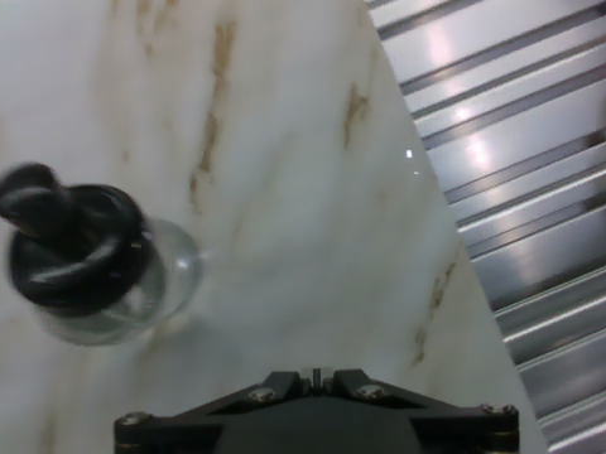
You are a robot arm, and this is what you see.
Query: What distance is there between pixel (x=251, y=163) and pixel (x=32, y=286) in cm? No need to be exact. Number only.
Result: 17
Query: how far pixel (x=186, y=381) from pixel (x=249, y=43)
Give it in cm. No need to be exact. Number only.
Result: 23
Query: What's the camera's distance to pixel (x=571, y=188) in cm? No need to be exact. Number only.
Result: 38
